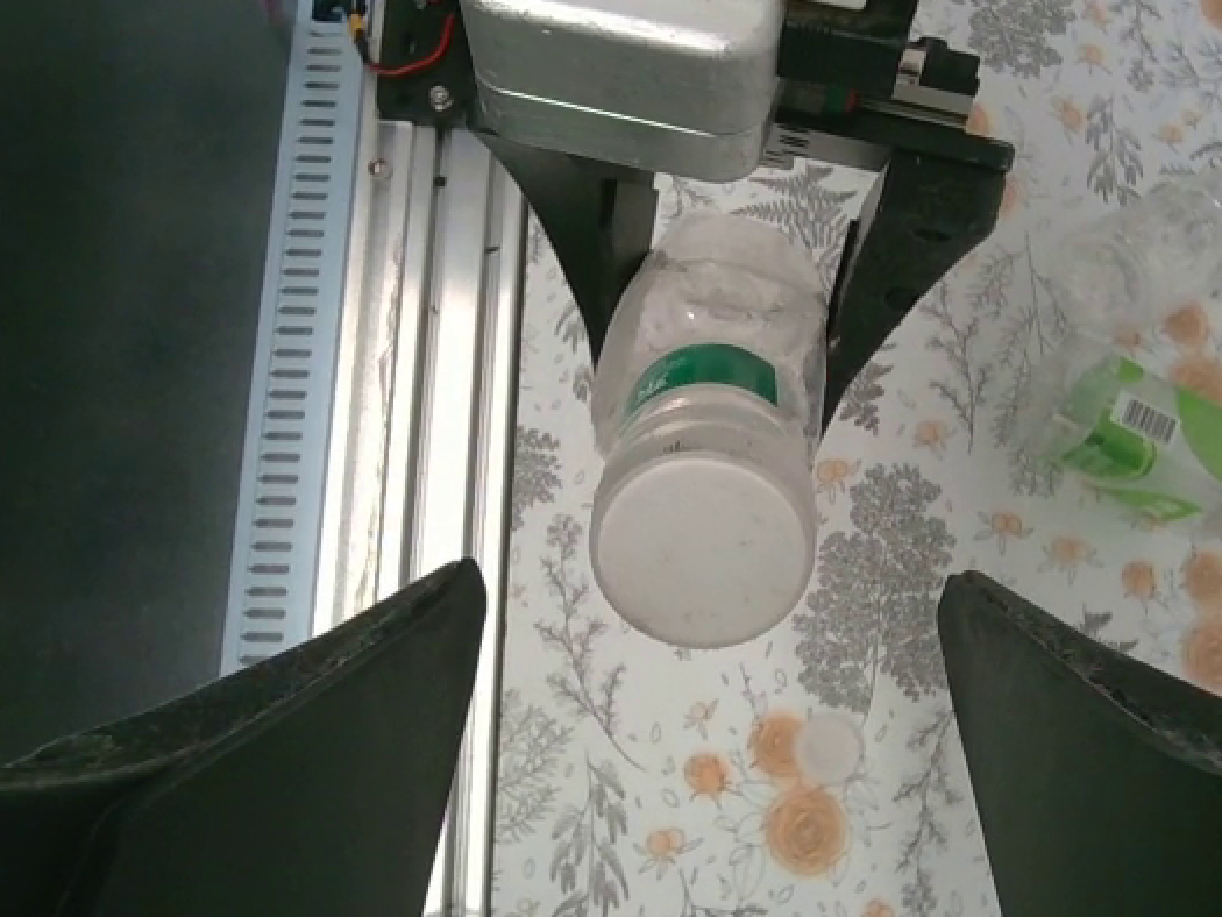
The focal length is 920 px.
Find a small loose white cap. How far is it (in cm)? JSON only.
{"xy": [836, 745], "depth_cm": 44.0}
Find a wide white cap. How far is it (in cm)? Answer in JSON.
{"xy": [699, 538], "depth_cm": 15.7}
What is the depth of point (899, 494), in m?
0.483
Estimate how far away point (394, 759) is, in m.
0.110
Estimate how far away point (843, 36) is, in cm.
11.5
